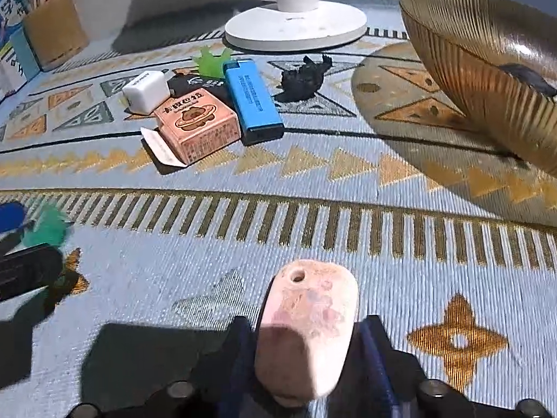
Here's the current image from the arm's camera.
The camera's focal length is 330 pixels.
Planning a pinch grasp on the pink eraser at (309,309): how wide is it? 33 millimeters
